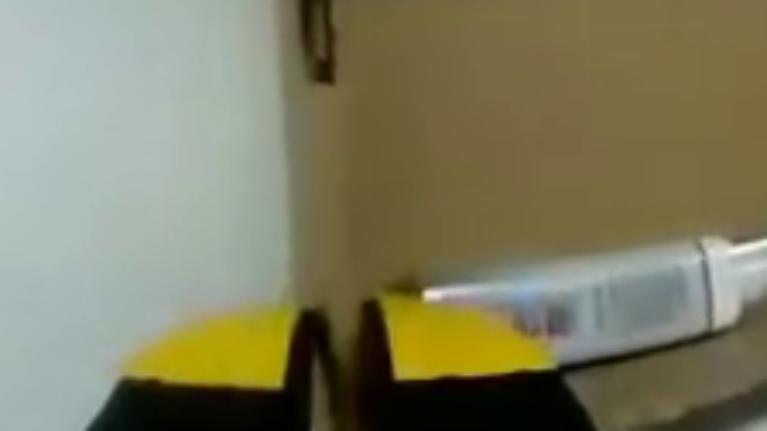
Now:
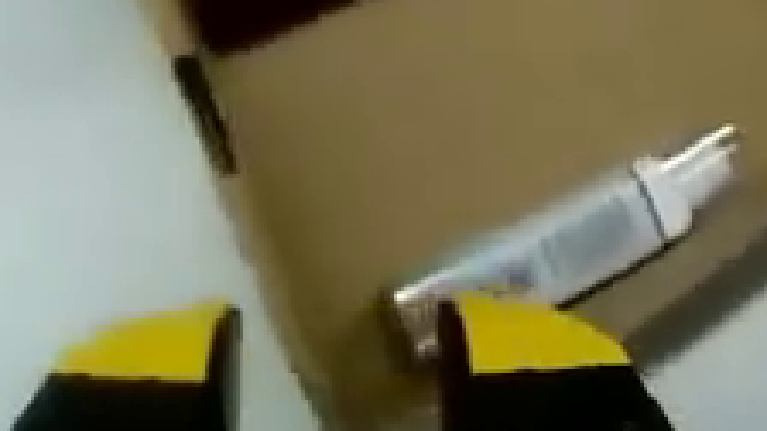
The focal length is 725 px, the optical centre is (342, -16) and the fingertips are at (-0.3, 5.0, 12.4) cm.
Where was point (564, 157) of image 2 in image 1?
[643, 208]
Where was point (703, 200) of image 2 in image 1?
[755, 298]
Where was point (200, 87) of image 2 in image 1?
out of view
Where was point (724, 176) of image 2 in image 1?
out of view
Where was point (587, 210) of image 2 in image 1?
[648, 268]
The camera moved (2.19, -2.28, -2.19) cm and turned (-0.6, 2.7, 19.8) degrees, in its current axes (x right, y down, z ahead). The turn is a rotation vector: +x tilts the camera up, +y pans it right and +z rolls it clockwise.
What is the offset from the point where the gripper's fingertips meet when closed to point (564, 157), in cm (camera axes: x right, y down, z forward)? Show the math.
Same point in image 1: (643, 208)
Lens distortion: too large to triangulate
Estimated depth ≈ 22.6 cm
Right of the camera ≈ 7.3 cm
Down from the camera ≈ 5.7 cm
Offset = (right, down, depth) − fingertips = (7.3, 5.7, 22.6) − (-0.3, 5.0, 12.4) = (7.6, 0.7, 10.2) cm
Would closing now pinch that exact spot? no
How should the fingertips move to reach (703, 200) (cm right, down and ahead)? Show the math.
Same point in image 1: (755, 298)
Lens distortion: too large to triangulate
Estimated depth ≈ 19.7 cm
Right of the camera ≈ 11.2 cm
Down from the camera ≈ 6.7 cm
Offset = (right, down, depth) − fingertips = (11.2, 6.7, 19.7) − (-0.3, 5.0, 12.4) = (11.5, 1.7, 7.3) cm
Would closing now pinch that exact spot? no
